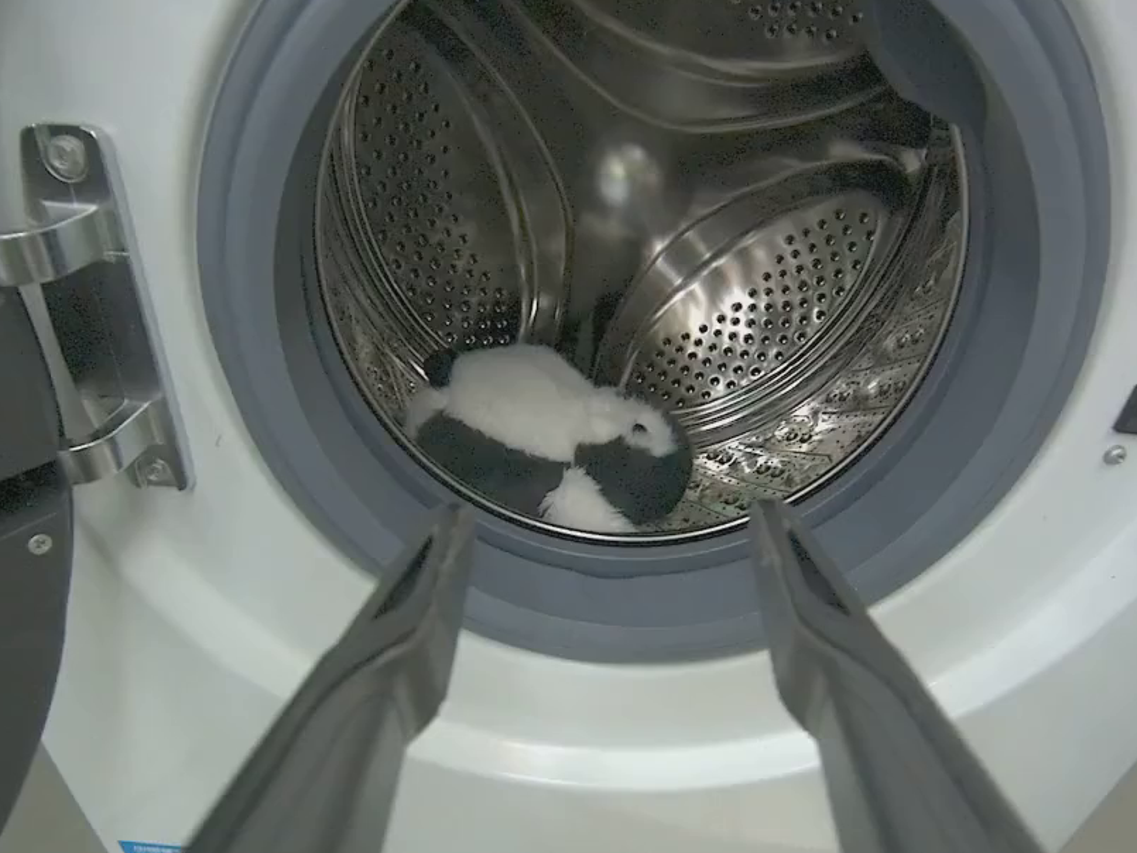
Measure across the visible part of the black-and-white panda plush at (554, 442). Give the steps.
Actual size ≈ 19.7 cm
Edge pixels: (425, 372), (674, 508)
Apparent size = sqrt((674 - 425)^2 + (508 - 372)^2) = 284 px
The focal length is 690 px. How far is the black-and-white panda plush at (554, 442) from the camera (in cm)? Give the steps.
Depth = focal length * actual size / apparent size = 690 * 19.7 / 284 = 47.9 cm
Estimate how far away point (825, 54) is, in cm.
53.6
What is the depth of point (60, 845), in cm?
53.7
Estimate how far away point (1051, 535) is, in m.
0.315
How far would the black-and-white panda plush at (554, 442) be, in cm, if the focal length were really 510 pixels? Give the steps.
Depth = focal length * actual size / apparent size = 510 * 19.7 / 284 = 35.4 cm
